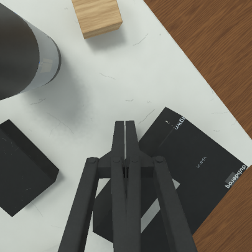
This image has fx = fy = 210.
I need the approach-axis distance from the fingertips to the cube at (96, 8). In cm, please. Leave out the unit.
4.7
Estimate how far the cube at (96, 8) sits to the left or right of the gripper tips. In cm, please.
2.2 left
